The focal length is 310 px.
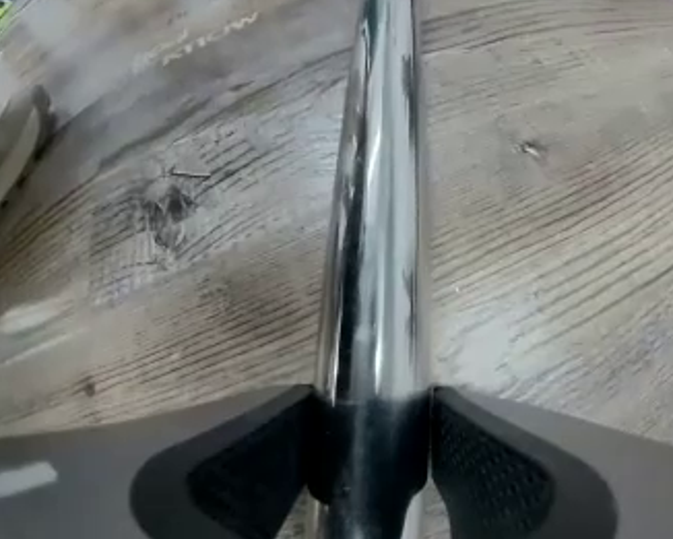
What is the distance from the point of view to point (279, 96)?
15.5cm

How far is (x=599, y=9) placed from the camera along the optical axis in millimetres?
130

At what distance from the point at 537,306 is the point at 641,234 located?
60 millimetres

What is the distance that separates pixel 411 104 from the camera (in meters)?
0.129

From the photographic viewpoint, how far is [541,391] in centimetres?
9.2

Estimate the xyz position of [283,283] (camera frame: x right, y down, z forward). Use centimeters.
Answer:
(-2.1, 0.6, 12.4)

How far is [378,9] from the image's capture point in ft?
0.454

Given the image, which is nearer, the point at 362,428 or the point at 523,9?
the point at 362,428

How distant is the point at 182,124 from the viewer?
0.545 feet

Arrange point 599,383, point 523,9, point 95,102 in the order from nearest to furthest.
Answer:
point 599,383 < point 523,9 < point 95,102

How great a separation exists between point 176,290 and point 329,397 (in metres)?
0.082

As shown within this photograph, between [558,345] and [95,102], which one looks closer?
[558,345]

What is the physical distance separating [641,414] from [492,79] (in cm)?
16.4

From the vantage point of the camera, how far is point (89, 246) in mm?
156

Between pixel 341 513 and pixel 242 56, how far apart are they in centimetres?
24.5

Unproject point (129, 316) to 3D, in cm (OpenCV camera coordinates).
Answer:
(-9.9, 2.4, 13.7)

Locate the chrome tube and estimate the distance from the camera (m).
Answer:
(380, 137), 0.125 m

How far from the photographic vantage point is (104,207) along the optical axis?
0.162m
